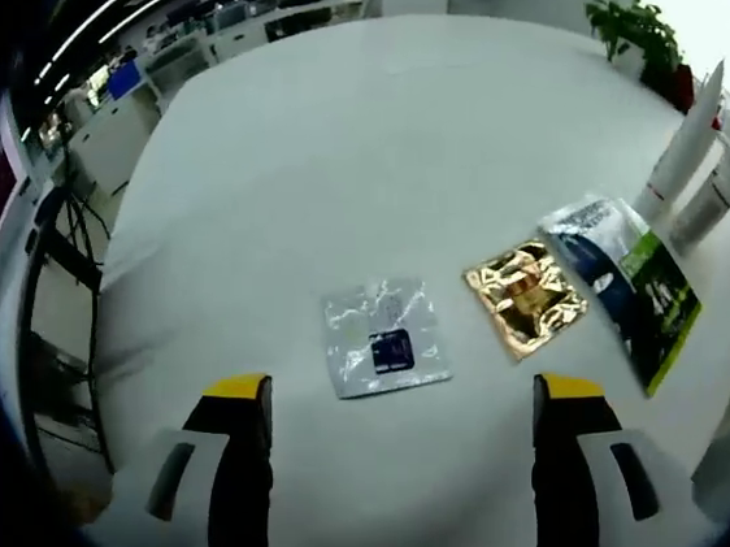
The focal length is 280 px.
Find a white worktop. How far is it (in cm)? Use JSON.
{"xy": [372, 138], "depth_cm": 24.9}
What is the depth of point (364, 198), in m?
0.206
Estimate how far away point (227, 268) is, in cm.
17.4
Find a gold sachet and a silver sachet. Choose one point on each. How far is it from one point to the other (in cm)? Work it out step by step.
Gold sachet: at (525, 296), depth ≈ 15.9 cm
Silver sachet: at (383, 339), depth ≈ 14.8 cm
Difference in the image plane ≈ 9.0 cm
Depth difference = 15.9 − 14.8 = 1.1 cm
Total distance = √(difference in the image plane² + depth difference²) = √(9.0² + 1.1²) = 9.1 cm
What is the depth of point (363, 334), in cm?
15.0
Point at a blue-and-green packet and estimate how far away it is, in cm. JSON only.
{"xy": [631, 283], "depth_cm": 15.5}
